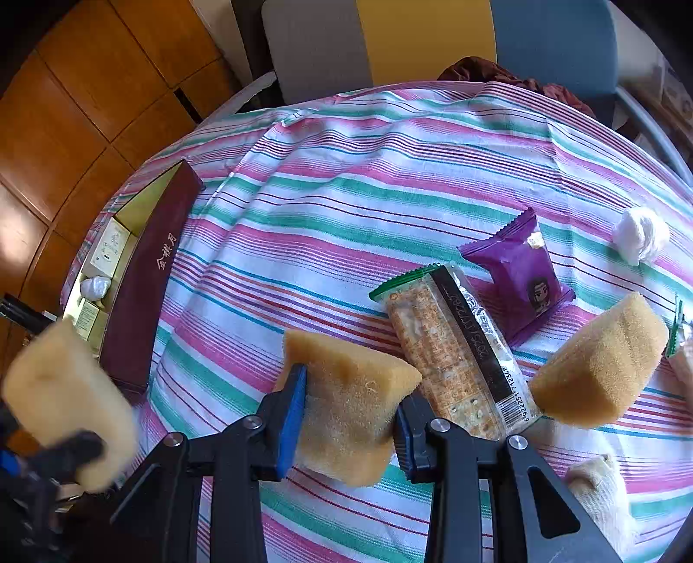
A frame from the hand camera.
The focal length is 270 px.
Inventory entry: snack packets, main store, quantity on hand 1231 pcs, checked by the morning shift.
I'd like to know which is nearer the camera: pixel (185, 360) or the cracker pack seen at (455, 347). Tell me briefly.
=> Closer: the cracker pack seen at (455, 347)
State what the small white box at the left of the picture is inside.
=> A dark red box
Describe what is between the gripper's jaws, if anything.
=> A tan, sponge-like block is between the gripper's jaws.
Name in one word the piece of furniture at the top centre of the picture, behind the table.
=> Chair
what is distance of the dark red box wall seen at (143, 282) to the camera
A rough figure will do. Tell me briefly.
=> The camera is 193 mm from the dark red box wall seen at (143, 282).
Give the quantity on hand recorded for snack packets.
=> 1231 pcs
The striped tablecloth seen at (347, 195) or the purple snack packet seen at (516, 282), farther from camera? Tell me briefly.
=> The striped tablecloth is further away.
